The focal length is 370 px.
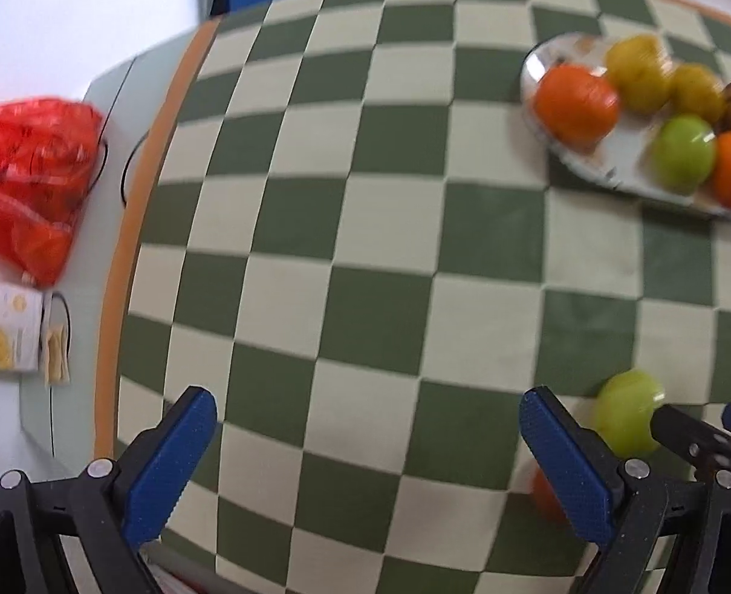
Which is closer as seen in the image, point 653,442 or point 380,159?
point 653,442

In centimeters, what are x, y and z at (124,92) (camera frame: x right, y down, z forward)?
(-40.0, -33.2, 44.8)

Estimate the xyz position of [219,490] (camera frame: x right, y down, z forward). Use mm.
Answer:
(-136, 184, 296)

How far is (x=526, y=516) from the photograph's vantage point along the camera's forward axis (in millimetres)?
224

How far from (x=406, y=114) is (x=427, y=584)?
401mm

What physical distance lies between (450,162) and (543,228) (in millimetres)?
91

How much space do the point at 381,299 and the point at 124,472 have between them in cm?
22.8

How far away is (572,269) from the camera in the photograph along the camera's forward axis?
0.24 metres

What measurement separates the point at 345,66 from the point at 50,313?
0.55 metres

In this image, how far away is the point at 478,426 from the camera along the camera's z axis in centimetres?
24.7

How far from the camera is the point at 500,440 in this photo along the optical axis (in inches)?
9.47

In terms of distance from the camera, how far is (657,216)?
0.22m

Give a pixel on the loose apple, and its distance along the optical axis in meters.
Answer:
(629, 417), 0.175 meters

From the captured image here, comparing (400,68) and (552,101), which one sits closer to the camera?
(552,101)

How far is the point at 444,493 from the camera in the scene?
0.24m

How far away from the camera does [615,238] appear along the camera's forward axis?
0.23 meters

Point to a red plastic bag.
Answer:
(12, 178)

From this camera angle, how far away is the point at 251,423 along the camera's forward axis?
29.6 cm

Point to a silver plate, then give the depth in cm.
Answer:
[626, 167], 22.8 cm
